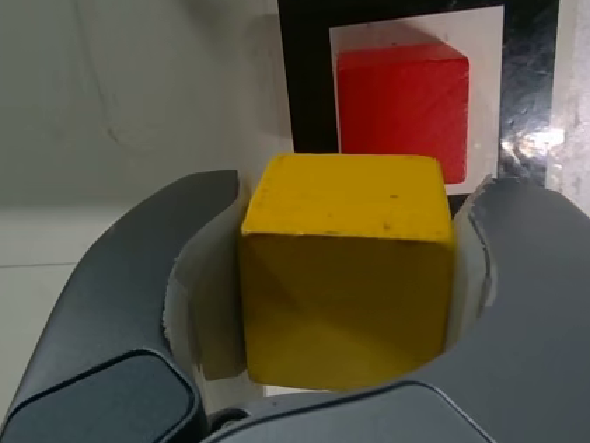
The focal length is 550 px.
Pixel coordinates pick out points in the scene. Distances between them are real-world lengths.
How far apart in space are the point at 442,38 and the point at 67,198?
0.562ft

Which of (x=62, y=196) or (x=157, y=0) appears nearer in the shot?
(x=157, y=0)

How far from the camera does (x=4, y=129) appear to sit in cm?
23.2

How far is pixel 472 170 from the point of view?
22.3cm

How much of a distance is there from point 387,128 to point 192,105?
8.7 cm

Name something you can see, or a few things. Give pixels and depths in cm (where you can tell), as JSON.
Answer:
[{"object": "red cube", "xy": [402, 111], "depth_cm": 17.1}, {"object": "yellow cube", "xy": [349, 268]}]

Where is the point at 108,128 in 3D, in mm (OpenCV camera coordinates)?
(-79, -40, 228)

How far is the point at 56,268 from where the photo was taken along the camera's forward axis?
25.9cm

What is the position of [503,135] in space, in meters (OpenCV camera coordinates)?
(0.080, -0.033, 0.217)

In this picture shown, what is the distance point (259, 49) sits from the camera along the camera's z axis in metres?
0.21

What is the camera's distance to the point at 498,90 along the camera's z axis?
21.0 cm

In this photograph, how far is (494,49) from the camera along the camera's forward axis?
20.5cm

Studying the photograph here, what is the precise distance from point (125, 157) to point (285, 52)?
0.08 m

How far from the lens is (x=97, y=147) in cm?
23.2

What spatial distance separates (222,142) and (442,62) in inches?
3.80

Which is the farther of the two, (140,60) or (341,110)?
(140,60)

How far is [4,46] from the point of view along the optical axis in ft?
0.71

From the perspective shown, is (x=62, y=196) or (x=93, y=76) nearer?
(x=93, y=76)
